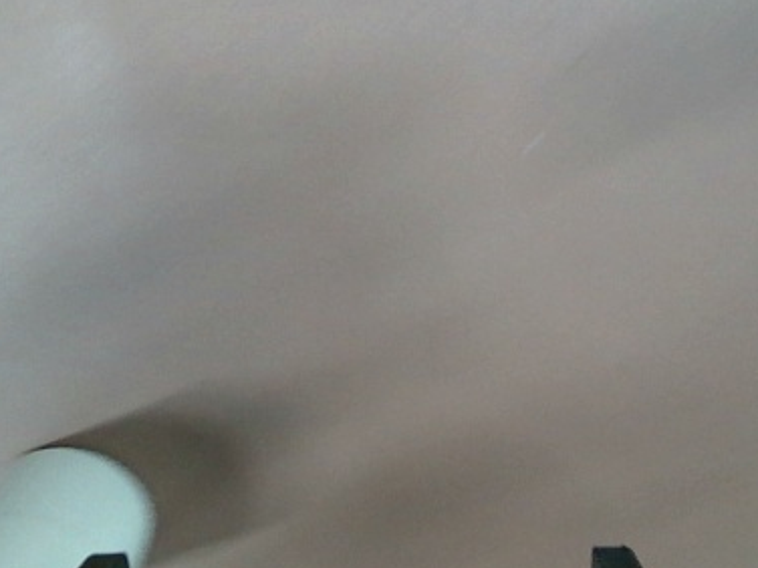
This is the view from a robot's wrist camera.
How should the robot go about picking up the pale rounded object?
Centre the gripper over it first, then close gently so it doesn't slip or get squashed.
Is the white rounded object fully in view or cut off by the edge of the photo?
Partly cut off
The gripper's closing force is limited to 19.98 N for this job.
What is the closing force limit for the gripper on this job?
The gripper's closing force is limited to 19.98 N.
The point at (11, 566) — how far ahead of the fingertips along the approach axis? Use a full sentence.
For the fingertips to be even with the point at (11, 566), the arm must advance 12.5 cm.
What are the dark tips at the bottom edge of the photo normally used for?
They look like gripper fingertips, which are used to grasp and hold objects.
